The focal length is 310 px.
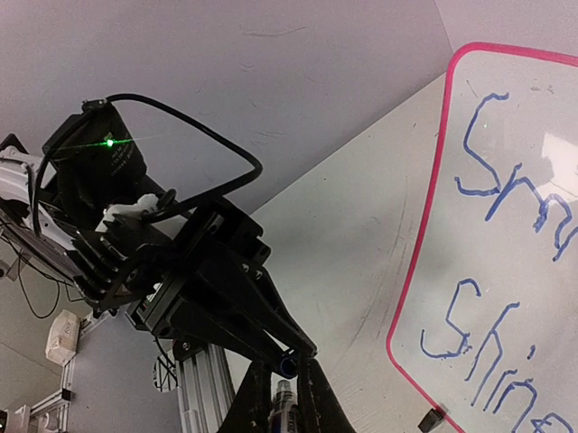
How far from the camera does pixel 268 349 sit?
0.543 ft

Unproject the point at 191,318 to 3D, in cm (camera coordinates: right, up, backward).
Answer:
(-5.2, -5.9, -16.7)

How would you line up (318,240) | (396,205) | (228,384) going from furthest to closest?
(318,240), (396,205), (228,384)

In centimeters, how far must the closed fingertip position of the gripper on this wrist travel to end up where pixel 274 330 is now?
7.1

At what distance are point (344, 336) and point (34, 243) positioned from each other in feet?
2.212

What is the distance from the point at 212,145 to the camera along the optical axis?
0.590 m

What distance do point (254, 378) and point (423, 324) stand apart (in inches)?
8.69

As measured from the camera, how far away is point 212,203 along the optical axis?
0.186 metres

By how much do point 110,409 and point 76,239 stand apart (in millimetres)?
616

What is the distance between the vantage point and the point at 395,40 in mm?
560

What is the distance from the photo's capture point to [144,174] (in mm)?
214

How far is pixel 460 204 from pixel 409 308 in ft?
0.369

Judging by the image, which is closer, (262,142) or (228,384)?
(228,384)

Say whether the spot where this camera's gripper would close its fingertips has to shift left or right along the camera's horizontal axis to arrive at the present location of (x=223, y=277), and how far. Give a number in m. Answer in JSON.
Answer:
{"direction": "left", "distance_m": 0.035}

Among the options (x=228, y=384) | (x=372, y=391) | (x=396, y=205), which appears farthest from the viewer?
(x=396, y=205)

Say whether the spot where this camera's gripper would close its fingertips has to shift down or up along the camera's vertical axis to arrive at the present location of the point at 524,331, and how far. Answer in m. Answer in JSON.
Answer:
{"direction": "down", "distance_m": 0.026}

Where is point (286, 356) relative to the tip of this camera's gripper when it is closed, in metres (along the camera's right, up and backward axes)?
(0.000, -0.027, -0.068)

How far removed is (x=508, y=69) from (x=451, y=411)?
0.909ft

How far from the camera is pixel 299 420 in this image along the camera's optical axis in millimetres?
67

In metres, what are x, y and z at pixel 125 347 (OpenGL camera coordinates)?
(-0.353, -0.294, -0.595)

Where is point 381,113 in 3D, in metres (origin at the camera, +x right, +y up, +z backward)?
(0.223, 0.233, -0.649)

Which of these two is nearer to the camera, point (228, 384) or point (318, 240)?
point (228, 384)

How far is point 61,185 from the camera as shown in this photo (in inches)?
7.05

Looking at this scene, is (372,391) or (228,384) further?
(228,384)

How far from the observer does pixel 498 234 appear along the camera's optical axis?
17.0cm

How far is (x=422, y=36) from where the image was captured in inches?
22.33

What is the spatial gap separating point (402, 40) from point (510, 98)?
0.538m
